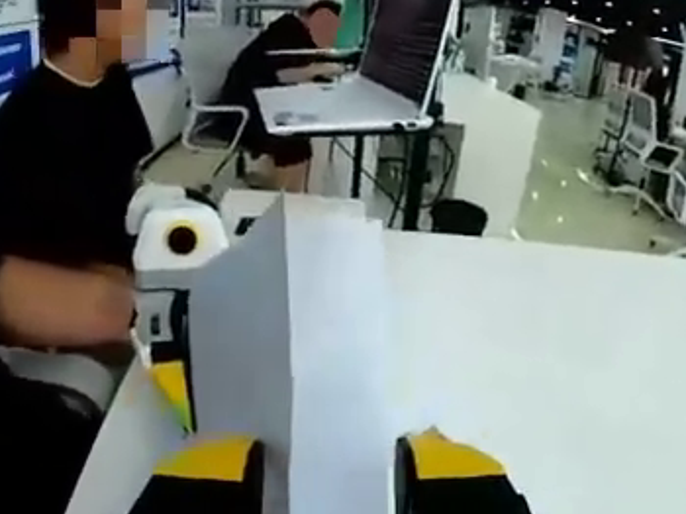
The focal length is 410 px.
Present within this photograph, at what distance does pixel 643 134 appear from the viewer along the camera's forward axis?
274.6 centimetres

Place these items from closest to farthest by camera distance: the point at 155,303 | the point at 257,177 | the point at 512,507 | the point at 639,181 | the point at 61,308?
the point at 512,507
the point at 155,303
the point at 61,308
the point at 257,177
the point at 639,181

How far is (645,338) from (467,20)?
376.8cm

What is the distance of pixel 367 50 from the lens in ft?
2.750

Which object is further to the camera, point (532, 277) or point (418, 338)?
point (532, 277)

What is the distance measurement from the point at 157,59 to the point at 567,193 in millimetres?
3474

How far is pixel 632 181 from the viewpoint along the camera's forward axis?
3.254 meters

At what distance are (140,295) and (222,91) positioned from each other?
74.72 inches

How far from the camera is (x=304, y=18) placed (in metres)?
1.782

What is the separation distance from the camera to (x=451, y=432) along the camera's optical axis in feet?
1.057

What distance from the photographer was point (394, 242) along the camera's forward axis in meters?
0.583

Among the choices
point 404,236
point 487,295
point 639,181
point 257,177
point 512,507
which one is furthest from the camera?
point 639,181

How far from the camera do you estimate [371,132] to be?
0.613 meters

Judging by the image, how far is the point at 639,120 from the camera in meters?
2.800

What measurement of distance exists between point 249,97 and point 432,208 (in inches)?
38.83

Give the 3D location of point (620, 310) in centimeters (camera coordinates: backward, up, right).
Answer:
(-48.0, -7.6, 38.8)

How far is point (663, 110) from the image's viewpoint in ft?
8.157

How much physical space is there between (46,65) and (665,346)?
0.962 meters

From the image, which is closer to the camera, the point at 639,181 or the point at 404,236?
the point at 404,236

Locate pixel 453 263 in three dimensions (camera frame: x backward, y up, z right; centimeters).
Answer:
(-54.9, -1.0, 15.1)

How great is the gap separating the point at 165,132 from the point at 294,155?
5.644 ft

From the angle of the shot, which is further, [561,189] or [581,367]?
[561,189]

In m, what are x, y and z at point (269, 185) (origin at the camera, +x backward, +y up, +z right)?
(-2.110, 0.374, -0.382)
